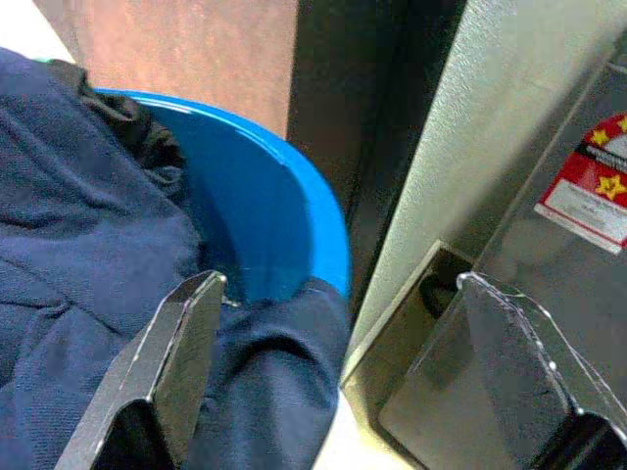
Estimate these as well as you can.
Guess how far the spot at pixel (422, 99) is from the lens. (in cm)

39.0 cm

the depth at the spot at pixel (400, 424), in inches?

31.3 in

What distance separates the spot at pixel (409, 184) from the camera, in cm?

45.9 cm

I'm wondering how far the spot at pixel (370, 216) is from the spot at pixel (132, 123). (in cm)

29.9 cm

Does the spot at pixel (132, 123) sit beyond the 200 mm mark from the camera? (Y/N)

Y

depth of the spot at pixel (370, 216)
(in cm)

49.7 cm

